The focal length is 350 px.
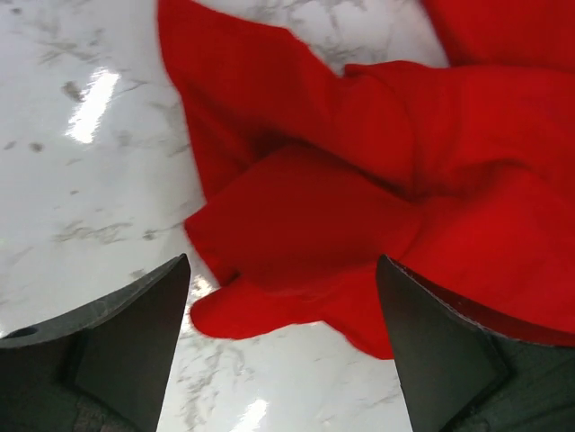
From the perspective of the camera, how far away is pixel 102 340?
80 mm

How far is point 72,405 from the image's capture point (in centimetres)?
6.9

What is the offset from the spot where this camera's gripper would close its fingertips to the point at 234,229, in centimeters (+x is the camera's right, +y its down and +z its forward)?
(-2.2, -1.5, 1.4)

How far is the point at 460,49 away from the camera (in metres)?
0.214

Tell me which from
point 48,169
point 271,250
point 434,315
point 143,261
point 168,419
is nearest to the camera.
point 434,315

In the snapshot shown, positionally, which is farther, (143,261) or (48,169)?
(143,261)

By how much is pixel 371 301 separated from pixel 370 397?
12.7cm

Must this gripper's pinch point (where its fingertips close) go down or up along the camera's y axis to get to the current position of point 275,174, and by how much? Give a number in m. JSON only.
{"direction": "up", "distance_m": 0.042}

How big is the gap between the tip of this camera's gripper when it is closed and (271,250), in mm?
12

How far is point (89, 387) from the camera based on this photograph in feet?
0.245

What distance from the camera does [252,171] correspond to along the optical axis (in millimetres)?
174

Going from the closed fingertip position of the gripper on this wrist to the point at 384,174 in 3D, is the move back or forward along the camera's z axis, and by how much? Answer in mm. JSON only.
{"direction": "forward", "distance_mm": 30}

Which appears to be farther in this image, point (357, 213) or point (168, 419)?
point (168, 419)

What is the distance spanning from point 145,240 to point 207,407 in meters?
0.132

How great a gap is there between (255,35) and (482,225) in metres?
0.144

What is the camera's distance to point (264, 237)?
0.529ft

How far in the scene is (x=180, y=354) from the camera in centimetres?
23.1

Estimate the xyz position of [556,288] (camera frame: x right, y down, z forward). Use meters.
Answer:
(0.173, 0.046, 0.222)

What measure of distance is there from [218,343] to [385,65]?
0.198 m

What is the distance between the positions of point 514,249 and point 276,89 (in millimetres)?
161

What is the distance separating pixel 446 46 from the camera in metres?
0.214

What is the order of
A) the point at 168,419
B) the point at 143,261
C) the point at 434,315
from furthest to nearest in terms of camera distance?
the point at 168,419, the point at 143,261, the point at 434,315

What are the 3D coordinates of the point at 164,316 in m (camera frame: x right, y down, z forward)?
(-0.041, 0.034, 0.120)

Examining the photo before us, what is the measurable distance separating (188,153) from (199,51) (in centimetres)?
5.8

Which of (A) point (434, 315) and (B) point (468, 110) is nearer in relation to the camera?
(A) point (434, 315)

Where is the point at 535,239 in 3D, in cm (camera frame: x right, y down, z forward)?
(14.6, 1.3, 20.4)

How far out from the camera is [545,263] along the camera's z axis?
21.3cm
